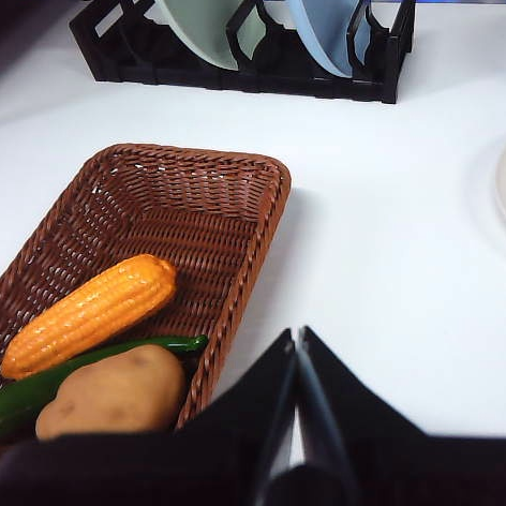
Relative to the black dish rack @ column 137, row 49, how far left/right, up/down and forward/back is the basket @ column 202, row 210, using the camera's directions?
11.6 centimetres to the right / 22.1 centimetres down / 16.9 centimetres back

To get to the basket @ column 202, row 210, does the potato need to travel up or down in the frame?
up

Relative to the potato, is the black dish rack @ column 137, row 49 closer to or farther from the camera?
farther

Where the corn @ column 129, row 292 currently is, that's where the basket @ column 202, row 210 should go; what's the move in the camera's left/right, up/down and forward/back directions?
3.1 centimetres to the left / 6.7 centimetres down / 10.8 centimetres back

Estimate the width of the corn: is it above 2 centimetres? Answer yes or no.
yes

